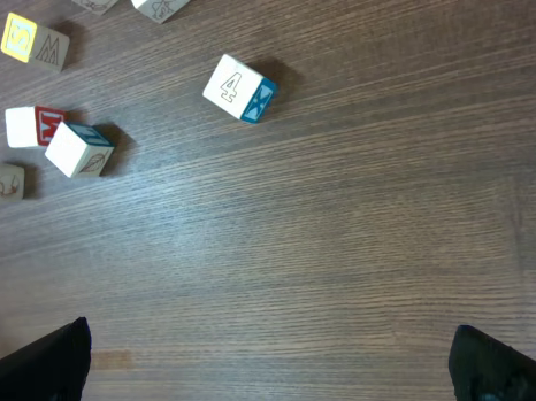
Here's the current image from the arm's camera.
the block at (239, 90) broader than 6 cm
no
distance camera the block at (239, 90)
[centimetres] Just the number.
22.8
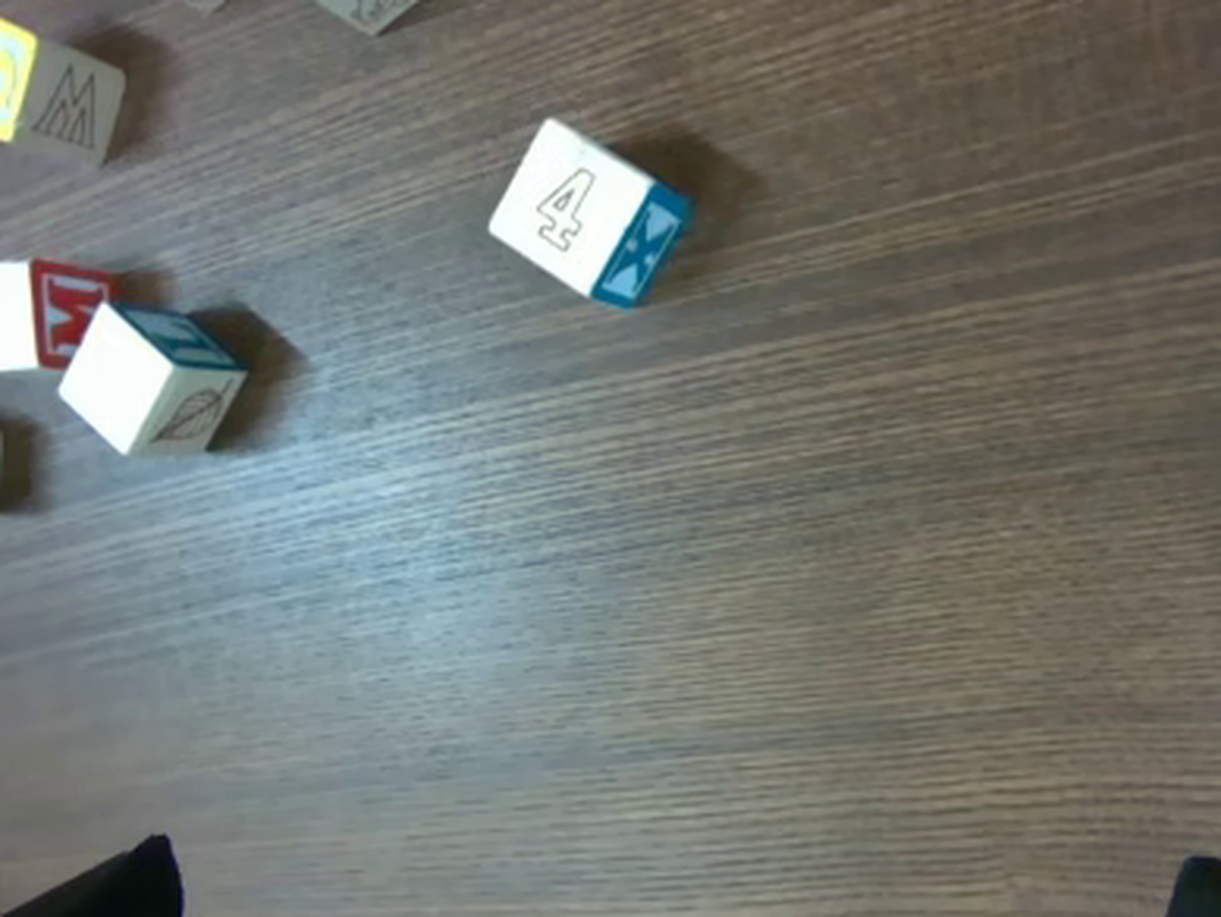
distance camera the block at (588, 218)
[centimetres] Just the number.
22.9
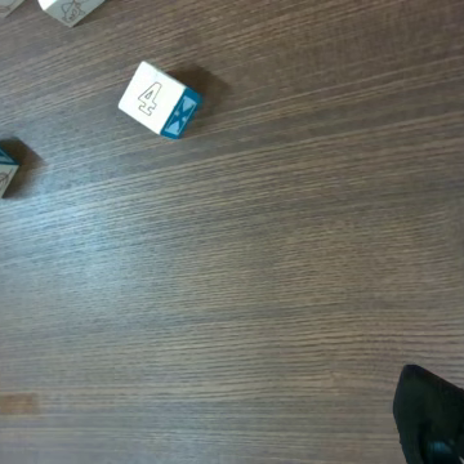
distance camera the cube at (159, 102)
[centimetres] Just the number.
22.9
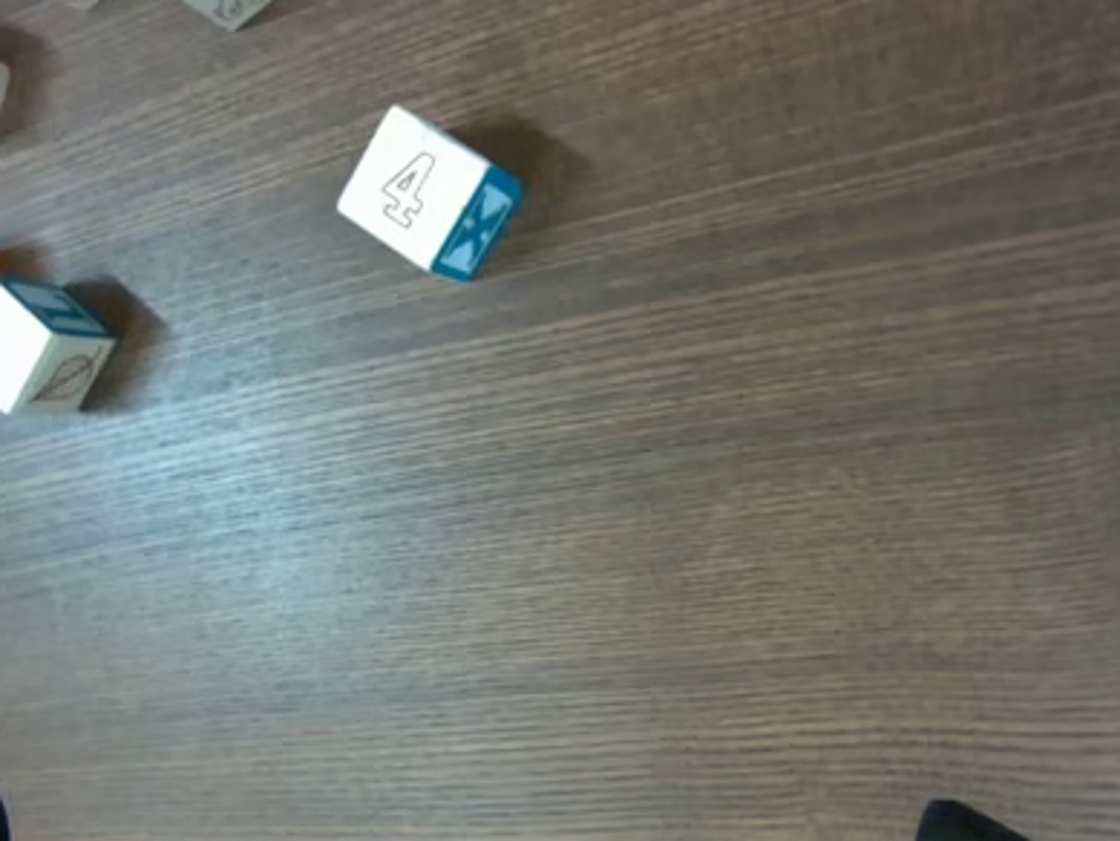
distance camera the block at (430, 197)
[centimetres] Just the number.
22.8
